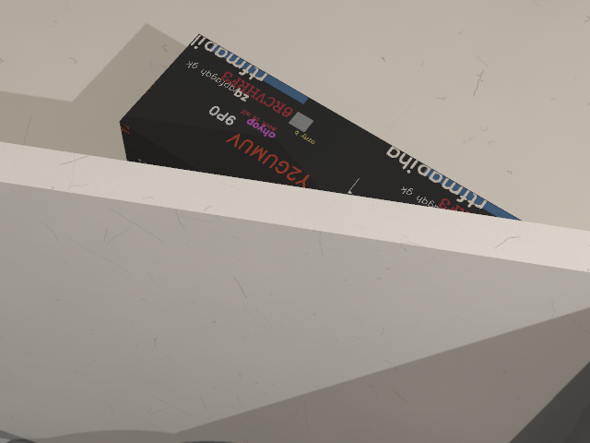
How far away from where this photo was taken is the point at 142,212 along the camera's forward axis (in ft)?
0.779

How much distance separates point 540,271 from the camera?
0.760ft

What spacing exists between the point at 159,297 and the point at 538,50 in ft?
0.795

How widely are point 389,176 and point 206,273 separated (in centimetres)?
14.9

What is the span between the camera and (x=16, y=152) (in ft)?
0.785

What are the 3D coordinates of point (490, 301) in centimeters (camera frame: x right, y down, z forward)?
(3.9, 1.6, 24.6)

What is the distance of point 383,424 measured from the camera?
31.7cm

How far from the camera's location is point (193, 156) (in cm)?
39.8

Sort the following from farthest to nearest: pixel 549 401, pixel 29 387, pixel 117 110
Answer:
pixel 117 110 → pixel 29 387 → pixel 549 401

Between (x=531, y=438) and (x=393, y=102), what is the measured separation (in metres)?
0.174

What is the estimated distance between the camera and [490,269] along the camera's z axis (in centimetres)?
23.4

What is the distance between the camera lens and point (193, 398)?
1.062ft

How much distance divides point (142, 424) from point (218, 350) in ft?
0.224

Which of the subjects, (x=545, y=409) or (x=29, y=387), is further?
(x=29, y=387)

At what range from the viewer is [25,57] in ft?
1.503

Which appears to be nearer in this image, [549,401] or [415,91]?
[549,401]

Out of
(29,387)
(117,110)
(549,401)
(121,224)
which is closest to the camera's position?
(121,224)

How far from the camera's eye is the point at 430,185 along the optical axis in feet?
1.292

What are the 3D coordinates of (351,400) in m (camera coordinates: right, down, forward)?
(0.014, 0.044, 0.306)

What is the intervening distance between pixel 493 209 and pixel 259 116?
8.2 cm

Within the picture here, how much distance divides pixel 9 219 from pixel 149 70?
214mm

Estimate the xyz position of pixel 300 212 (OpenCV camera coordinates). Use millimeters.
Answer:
(1, -2, 234)

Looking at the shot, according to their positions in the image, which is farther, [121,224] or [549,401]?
[549,401]
